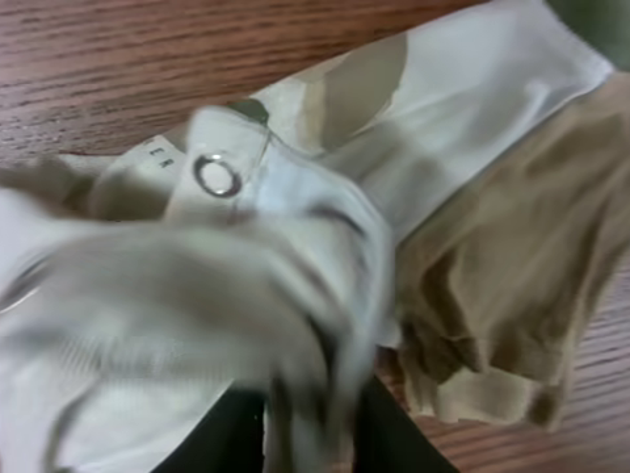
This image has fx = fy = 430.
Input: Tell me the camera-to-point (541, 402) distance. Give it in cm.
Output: 19.5 cm
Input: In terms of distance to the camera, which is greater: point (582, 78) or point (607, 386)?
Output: Point (607, 386)
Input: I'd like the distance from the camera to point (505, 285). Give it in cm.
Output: 16.8 cm
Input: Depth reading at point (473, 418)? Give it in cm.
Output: 19.4 cm
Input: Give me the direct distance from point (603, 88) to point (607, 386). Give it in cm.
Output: 14.2 cm
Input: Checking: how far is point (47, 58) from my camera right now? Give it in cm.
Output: 13.2 cm
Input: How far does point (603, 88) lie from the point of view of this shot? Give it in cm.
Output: 15.2 cm
